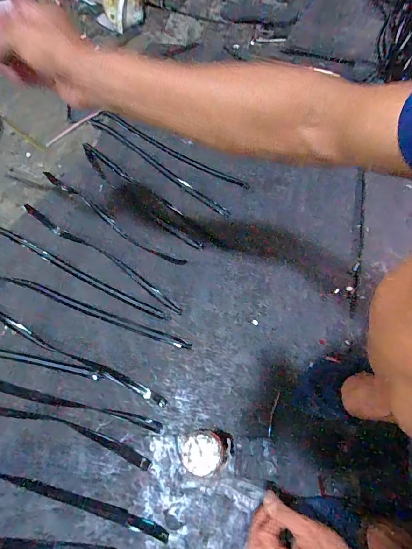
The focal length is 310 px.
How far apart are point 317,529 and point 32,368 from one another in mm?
518

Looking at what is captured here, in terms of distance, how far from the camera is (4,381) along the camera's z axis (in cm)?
56.9

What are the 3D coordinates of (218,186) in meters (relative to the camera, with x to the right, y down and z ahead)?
(0.028, -0.203, 0.715)

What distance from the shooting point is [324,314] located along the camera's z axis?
2.046 ft

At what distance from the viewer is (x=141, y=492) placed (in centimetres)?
49.4

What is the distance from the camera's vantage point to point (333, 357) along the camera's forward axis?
0.585m

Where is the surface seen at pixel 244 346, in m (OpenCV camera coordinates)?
(0.074, 0.139, 0.601)

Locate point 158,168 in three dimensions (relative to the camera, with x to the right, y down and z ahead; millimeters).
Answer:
(-116, -258, 758)

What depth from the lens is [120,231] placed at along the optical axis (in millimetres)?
703

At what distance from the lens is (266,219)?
2.291ft

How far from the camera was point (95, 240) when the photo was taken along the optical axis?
2.281ft

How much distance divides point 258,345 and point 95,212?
1.535 ft

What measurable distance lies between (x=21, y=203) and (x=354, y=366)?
0.840 m

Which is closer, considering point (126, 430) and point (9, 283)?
point (126, 430)

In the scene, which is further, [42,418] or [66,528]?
[42,418]

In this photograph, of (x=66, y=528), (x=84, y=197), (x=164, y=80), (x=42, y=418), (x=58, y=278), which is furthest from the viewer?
(x=84, y=197)

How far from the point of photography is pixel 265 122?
11.72 inches

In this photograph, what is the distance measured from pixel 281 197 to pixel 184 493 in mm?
594

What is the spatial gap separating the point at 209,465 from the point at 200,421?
172 mm

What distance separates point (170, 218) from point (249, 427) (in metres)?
0.462

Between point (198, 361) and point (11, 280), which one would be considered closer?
point (198, 361)

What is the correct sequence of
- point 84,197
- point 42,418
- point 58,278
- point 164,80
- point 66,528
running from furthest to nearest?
point 84,197 → point 58,278 → point 42,418 → point 66,528 → point 164,80

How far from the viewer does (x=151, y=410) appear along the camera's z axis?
1.822 ft
